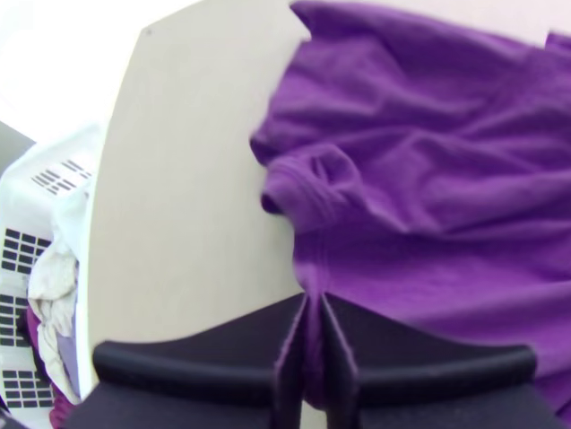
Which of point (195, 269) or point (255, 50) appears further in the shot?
point (255, 50)

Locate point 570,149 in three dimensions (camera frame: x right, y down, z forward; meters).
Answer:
(0.164, -0.040, 0.119)

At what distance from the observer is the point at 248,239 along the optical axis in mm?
192

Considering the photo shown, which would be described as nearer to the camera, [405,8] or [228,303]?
[228,303]

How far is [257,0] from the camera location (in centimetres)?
26.6

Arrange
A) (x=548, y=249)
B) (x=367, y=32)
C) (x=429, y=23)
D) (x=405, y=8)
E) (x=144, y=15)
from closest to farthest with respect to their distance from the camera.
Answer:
(x=548, y=249) < (x=429, y=23) < (x=367, y=32) < (x=405, y=8) < (x=144, y=15)

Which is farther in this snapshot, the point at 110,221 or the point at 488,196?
the point at 110,221

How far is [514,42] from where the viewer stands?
0.461ft

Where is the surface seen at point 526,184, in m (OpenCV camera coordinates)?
(0.123, -0.016, 0.123)

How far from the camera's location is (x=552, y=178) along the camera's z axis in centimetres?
11.8

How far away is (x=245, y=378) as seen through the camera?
0.04 metres

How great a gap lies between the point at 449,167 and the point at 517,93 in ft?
0.24

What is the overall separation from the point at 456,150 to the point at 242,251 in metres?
0.14

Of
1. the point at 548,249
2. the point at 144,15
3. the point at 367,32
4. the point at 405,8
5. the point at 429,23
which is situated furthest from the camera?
the point at 144,15

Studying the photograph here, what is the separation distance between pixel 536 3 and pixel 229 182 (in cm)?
34.4

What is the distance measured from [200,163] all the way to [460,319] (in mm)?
195

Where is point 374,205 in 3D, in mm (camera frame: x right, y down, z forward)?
(42, -4, 142)

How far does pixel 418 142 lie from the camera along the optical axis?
0.15m

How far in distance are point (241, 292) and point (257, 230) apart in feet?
0.13

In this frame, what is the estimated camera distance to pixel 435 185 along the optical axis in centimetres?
14.2

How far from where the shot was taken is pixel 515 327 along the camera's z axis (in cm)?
11.3

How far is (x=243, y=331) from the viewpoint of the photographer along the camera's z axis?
64 mm

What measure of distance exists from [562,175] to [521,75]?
0.07m
